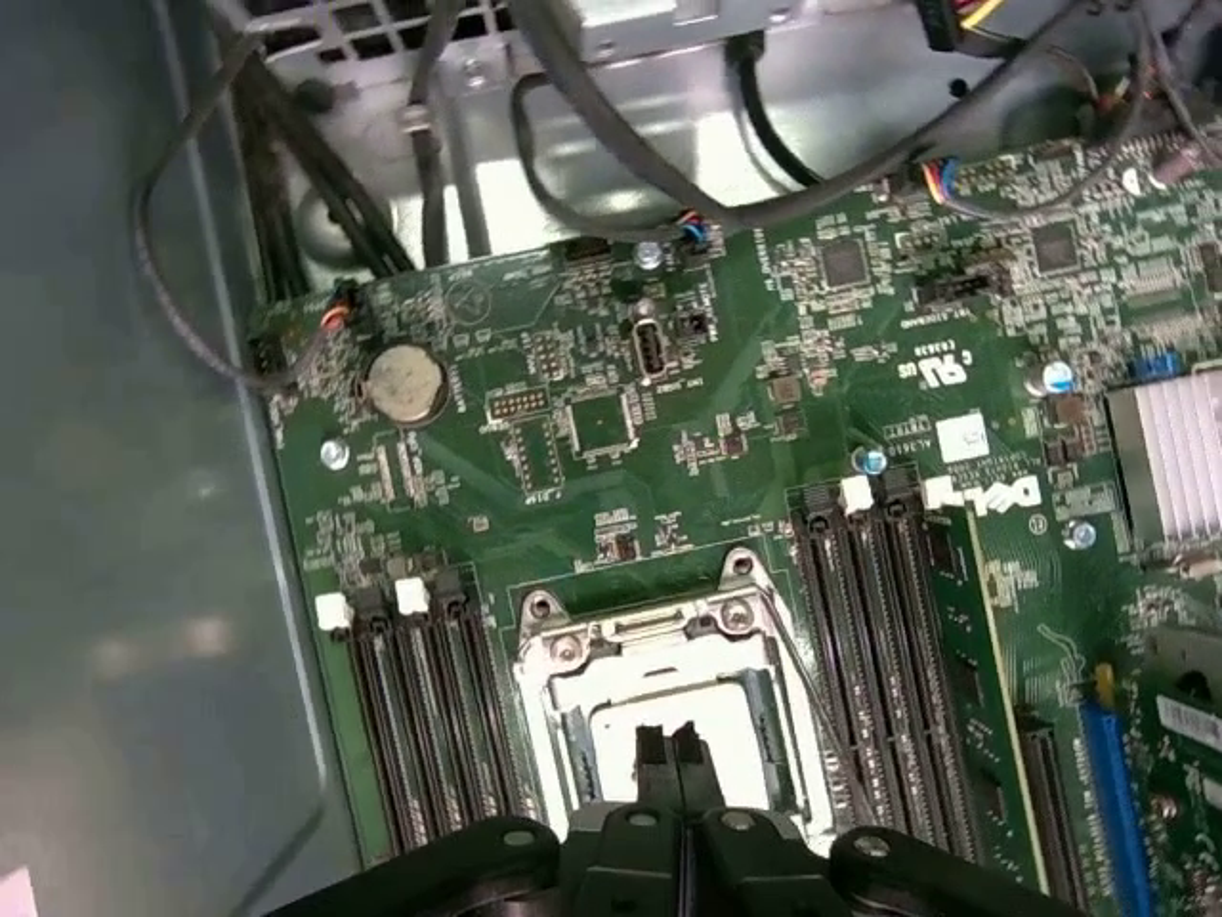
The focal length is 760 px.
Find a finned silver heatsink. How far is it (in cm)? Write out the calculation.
Position in the image: (1165, 421)
Edge pixels: (1164, 383), (1179, 542)
Span in pixels = sqrt((1179 - 1164)^2 + (542 - 383)^2) = 160 px
True span: about 4.2 cm
Distance from the camera = focal length * true span / span in pixels = 760 * 4.2 / 160 = 19.9 cm
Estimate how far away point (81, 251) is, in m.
0.142
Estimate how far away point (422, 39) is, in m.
0.205
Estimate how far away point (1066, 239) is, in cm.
20.4
